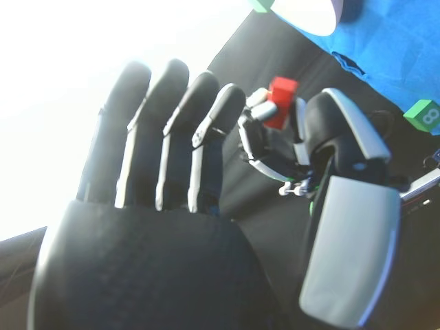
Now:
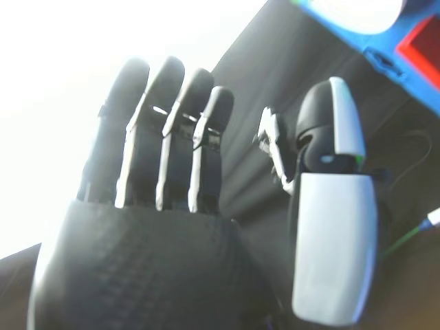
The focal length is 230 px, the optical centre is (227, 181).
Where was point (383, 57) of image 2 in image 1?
[347, 60]
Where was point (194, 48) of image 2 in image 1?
[185, 53]
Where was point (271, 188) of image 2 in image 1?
[260, 187]
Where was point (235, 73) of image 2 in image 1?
[224, 78]
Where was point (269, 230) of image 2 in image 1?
[258, 226]
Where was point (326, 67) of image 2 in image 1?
[308, 72]
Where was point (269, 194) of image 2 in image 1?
[258, 192]
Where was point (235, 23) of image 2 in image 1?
[222, 31]
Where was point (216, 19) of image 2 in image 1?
[204, 27]
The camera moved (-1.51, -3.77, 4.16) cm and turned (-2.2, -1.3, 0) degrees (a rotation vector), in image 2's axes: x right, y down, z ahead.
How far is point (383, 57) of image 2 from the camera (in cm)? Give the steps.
In image 1: (347, 60)
Lens distortion: too large to triangulate
Depth by eye: about 31.3 cm
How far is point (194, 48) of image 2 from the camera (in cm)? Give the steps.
In image 1: (185, 53)
Lens distortion: small
Without the rotation = (185, 53) rotated by (2.2, 1.3, 0) degrees = (189, 42)
Parallax in y = 42 - 48 = -6 px, too small to triangulate
Depth by eye: about 43.9 cm
